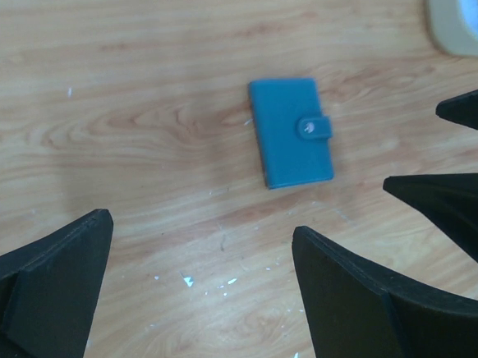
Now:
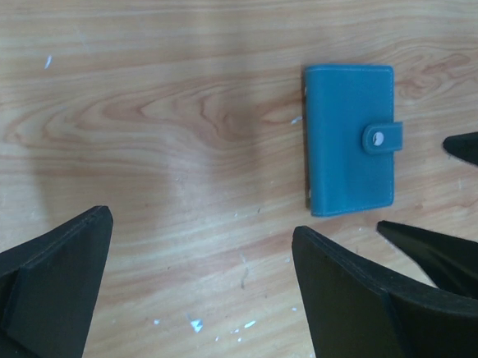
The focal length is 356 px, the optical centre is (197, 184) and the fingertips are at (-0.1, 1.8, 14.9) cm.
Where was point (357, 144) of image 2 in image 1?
[294, 133]
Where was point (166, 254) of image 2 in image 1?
[159, 224]
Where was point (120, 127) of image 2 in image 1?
[120, 132]
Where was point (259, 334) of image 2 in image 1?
[241, 290]
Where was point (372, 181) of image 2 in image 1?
[311, 160]
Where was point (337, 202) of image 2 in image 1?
[287, 178]
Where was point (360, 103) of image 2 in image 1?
[293, 105]
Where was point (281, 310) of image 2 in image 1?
[257, 269]
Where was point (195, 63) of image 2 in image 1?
[169, 87]
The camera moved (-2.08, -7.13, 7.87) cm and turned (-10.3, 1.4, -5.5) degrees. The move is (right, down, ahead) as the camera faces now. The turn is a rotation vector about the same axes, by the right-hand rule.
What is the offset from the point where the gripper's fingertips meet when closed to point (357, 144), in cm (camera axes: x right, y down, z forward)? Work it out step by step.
In image 1: (294, 133)
Lens distortion: small
Without the rotation = (294, 133) rotated by (10.3, -1.4, 5.5) degrees = (296, 76)
Shift in y = 76 − 144 = -68 px
Pixels from centre = 76 − 184 = -108 px
Depth = (focal length × move down − pixels from centre × move ahead) / shift = (356 × (-7.13) − (-108) × 7.87) / (-68) = (-2538.28 − (-849.96)) / (-68) = -1688.32 / (-68) = 24.8 cm
Right of the camera = (x − centre x) × depth / focal length = (357 − 197) × 24.8 / 356 = 11.1 cm
Down from the camera = (y − centre y) × depth / focal length = (144 − 184) × 24.8 / 356 = -2.8 cm
From the fingertips = (right, down, depth) − fingertips = (11.1, -2.8, 24.8) − (-0.1, 1.8, 14.9) = (11.2, -4.6, 9.9) cm
Between the fingers? no
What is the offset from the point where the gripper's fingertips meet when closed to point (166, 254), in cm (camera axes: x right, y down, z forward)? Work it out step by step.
In image 1: (159, 224)
Lens distortion: small
Without the rotation = (159, 224) rotated by (10.3, -1.4, 5.5) degrees = (150, 156)
Shift in y = 156 − 254 = -98 px
Pixels from centre = 156 − 184 = -28 px
Depth = (focal length × move down − pixels from centre × move ahead) / shift = (356 × (-7.13) − (-28) × 7.87) / (-98) = (-2538.28 − (-220.36)) / (-98) = -2317.92 / (-98) = 23.7 cm
Right of the camera = (x − centre x) × depth / focal length = (166 − 197) × 23.7 / 356 = -2.1 cm
Down from the camera = (y − centre y) × depth / focal length = (254 − 184) × 23.7 / 356 = 4.7 cm
From the fingertips = (right, down, depth) − fingertips = (-2.1, 4.7, 23.7) − (-0.1, 1.8, 14.9) = (-2.0, 2.9, 8.8) cm
Between the fingers? no
